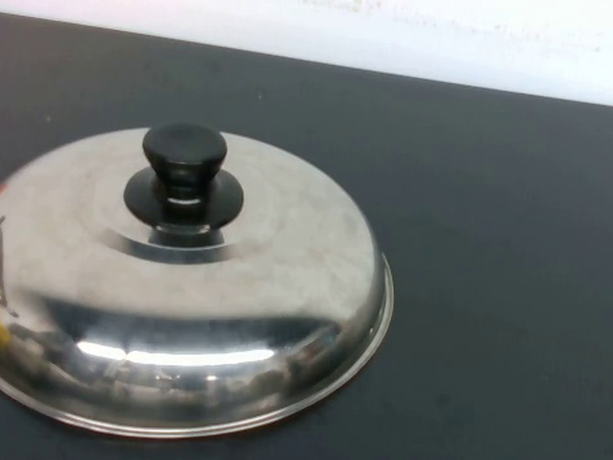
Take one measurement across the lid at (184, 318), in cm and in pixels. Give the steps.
True span ≈ 14.9 cm
Edges: (184, 125), (184, 437)
Apparent span = 437 - 125 = 312 px
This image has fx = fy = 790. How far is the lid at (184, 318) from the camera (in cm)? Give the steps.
Depth = focal length · true span / apparent span = 790 · 14.9 / 312 = 37.7 cm
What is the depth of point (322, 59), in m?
0.642
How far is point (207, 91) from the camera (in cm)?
55.7
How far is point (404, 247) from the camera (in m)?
0.467
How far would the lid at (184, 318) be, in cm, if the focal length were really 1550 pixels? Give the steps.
Depth = focal length · true span / apparent span = 1550 · 14.9 / 312 = 74.0 cm
